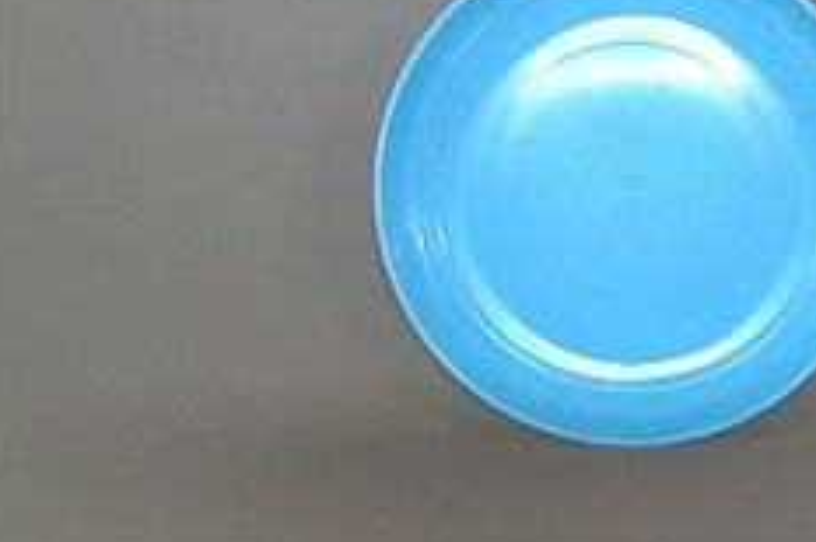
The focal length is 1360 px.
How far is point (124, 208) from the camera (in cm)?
54.6
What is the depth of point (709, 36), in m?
0.530
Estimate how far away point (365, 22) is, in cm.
53.7
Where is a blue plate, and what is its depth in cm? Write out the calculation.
Pixel: (635, 145)
Endpoints: (450, 7), (812, 368)
Size in pixels = sqrt((812 - 450)^2 + (368 - 7)^2) = 511 px
Physical size ≈ 19.7 cm
Depth = focal length * physical size / size in pixels = 1360 * 19.7 / 511 = 52.4 cm
